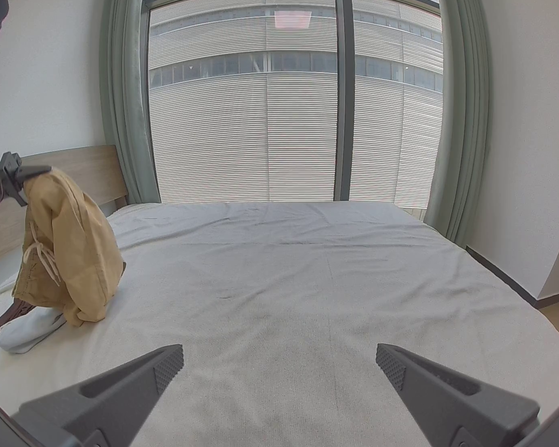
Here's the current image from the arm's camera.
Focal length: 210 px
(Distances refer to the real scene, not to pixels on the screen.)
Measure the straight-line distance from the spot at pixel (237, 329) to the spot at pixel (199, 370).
My estimate is 11.3 cm.
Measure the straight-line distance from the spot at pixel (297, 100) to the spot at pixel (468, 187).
My estimate is 140.7 cm.
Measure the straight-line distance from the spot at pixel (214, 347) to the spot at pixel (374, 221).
My estimate is 93.3 cm.
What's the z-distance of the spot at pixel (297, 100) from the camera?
It's roughly 134.5 cm from the lens.
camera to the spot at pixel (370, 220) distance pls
Estimated at 102.3 cm.
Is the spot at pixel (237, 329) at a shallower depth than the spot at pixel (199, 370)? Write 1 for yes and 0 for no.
0
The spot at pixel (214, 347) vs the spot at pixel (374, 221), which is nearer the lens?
The spot at pixel (214, 347) is closer to the camera.
